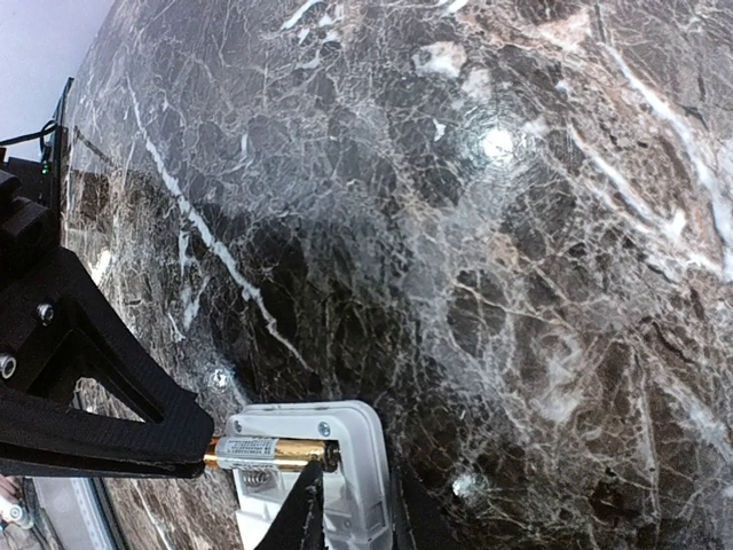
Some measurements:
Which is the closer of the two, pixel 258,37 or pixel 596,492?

Pixel 596,492.

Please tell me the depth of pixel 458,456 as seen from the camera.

3.5 in.

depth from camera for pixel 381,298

4.1 in.

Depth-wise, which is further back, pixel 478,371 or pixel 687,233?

Pixel 478,371.

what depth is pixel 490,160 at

3.5 in.

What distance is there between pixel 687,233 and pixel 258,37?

6.7 in.

